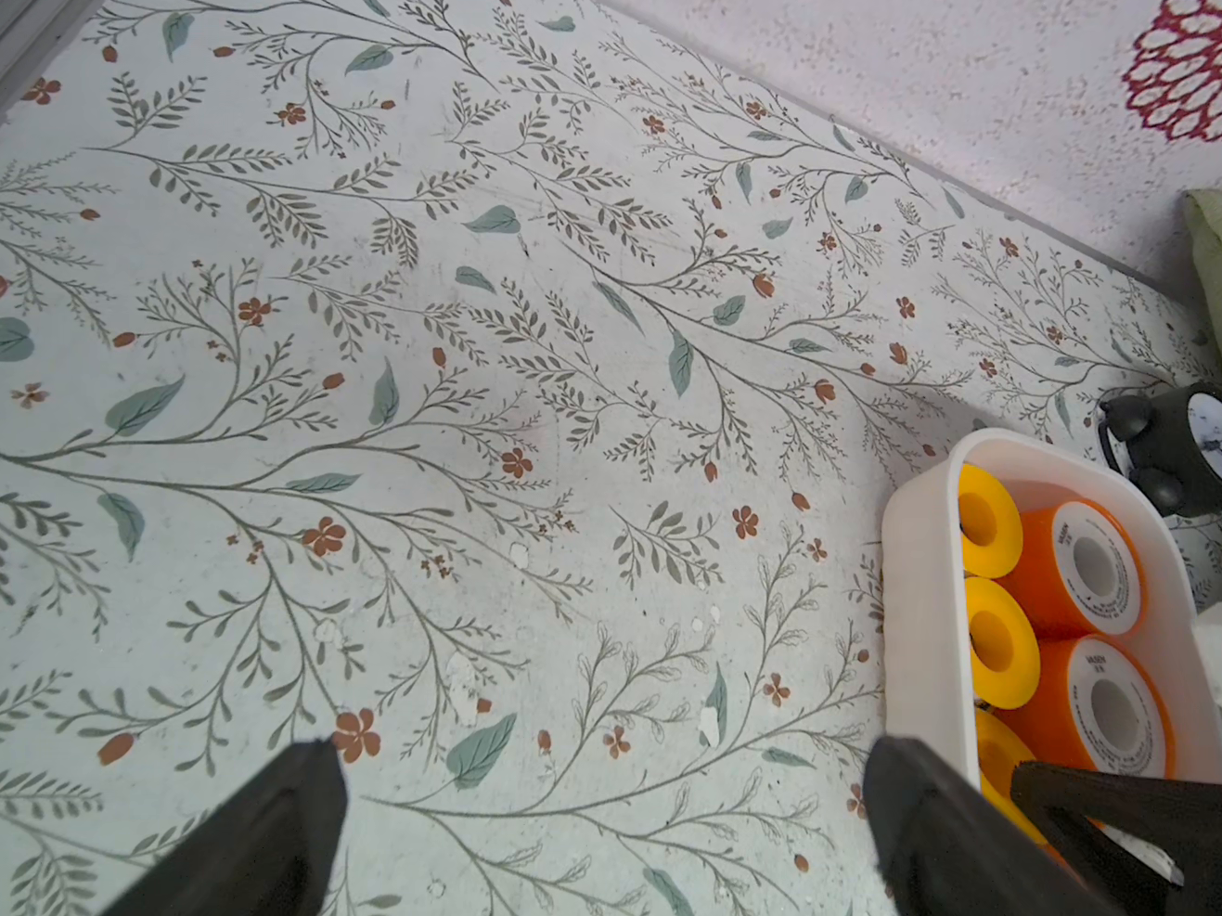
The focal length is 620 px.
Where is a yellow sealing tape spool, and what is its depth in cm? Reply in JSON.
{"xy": [989, 512], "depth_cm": 33.5}
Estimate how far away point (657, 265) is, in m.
0.371
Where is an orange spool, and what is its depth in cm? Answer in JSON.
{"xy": [1094, 721], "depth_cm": 30.1}
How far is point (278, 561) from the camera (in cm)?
25.5
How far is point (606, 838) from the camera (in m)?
0.258
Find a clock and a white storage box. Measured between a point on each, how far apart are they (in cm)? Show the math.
Clock: at (1199, 462), depth ≈ 42.6 cm
White storage box: at (1045, 478), depth ≈ 36.1 cm
Offset across the image ≈ 15.1 cm
Depth offset = 42.6 - 36.1 = 6.5 cm
Straight-line distance = √(offset across the image² + depth offset²) = √(15.1² + 6.5²) = 16.4 cm
